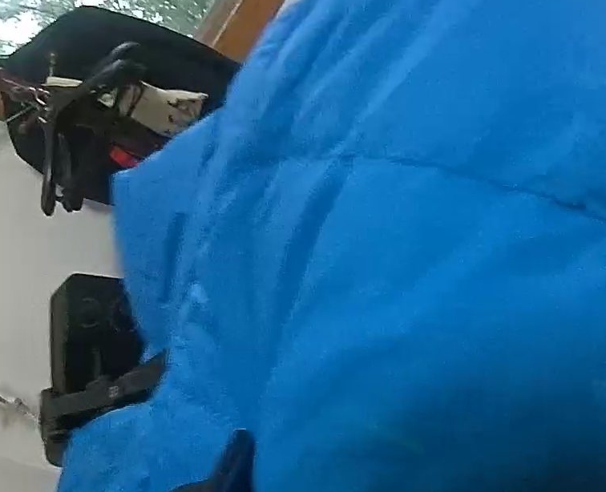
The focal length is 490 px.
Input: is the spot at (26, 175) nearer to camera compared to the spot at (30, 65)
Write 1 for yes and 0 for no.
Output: 0
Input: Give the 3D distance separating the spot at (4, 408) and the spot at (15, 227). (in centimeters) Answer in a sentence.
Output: The distance is about 51.9 cm.
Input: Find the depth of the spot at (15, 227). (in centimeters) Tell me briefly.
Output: 128.1 cm, roughly.
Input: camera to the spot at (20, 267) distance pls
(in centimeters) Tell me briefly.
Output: Roughly 127.8 cm.
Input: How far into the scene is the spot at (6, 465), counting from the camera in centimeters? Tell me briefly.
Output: Approximately 113.5 cm.
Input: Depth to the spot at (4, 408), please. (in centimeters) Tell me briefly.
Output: 119.4 cm or so.
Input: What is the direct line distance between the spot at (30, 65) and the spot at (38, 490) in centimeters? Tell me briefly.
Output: Straight line: 116.6 cm.
